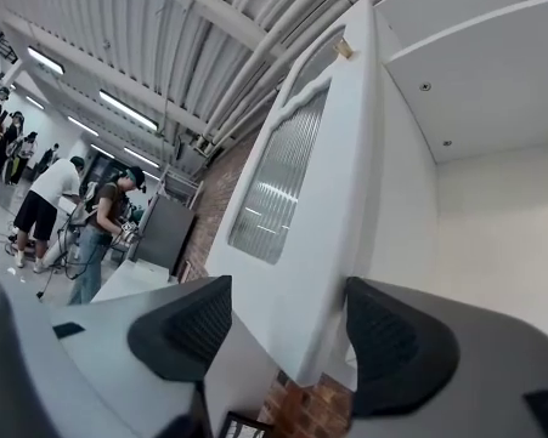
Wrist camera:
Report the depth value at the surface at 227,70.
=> Around 63.7 in
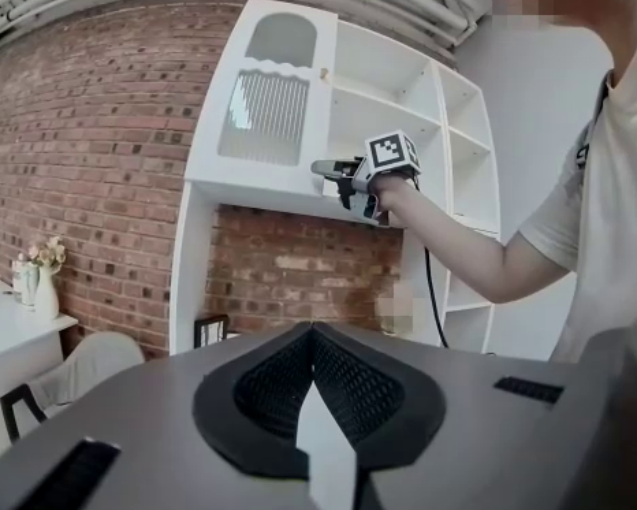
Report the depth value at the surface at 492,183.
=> Around 24.3 in
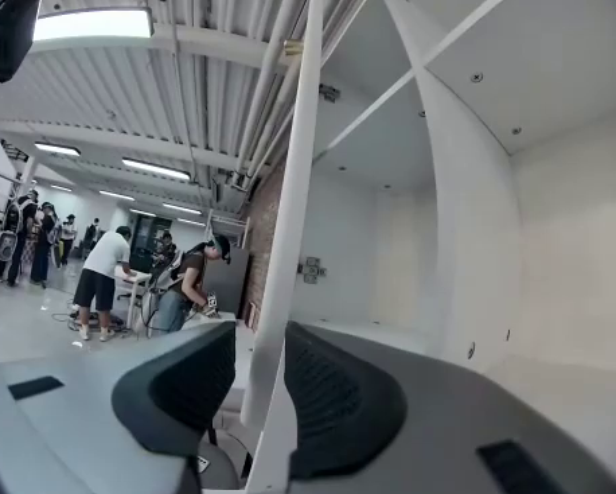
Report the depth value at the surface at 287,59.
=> Around 39.4 in
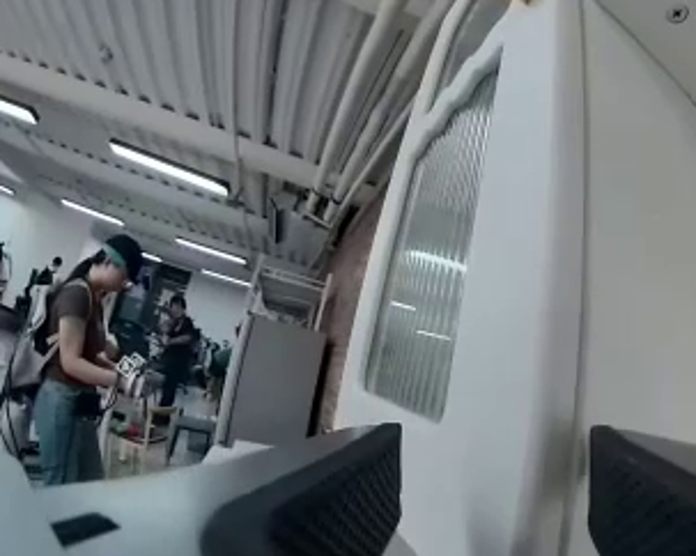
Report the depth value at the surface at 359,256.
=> Around 97.0 in
